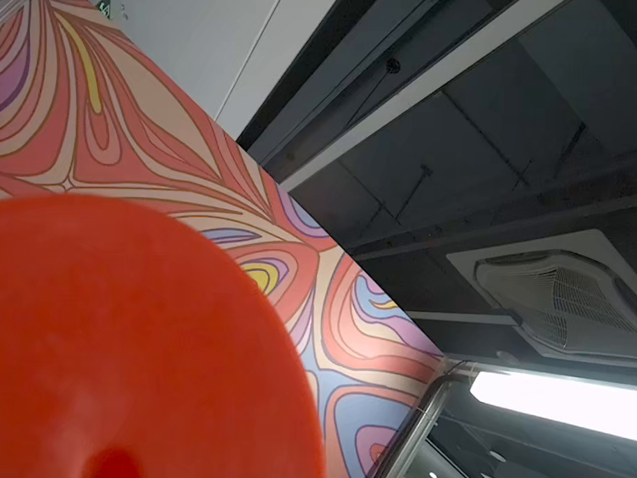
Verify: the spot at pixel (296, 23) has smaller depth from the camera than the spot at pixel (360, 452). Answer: no
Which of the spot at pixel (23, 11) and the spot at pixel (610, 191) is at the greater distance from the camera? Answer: the spot at pixel (610, 191)
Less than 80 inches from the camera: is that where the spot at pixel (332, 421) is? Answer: yes
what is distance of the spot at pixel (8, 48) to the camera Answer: 27.8 inches
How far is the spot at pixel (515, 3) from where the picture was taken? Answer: 63.6 inches
